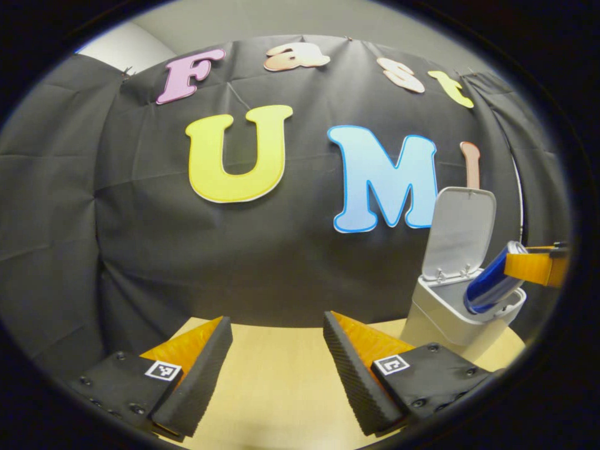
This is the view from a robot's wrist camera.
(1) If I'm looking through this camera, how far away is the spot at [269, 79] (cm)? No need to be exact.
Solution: 54 centimetres.
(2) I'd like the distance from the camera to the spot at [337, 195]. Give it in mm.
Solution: 549 millimetres.
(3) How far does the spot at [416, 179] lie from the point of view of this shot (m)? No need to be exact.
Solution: 0.54 metres.
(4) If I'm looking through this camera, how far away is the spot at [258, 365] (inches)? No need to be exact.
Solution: 16 inches.
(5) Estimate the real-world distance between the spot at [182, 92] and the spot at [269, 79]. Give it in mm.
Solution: 355 millimetres.
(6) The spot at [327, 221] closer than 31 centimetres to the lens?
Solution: Nope.
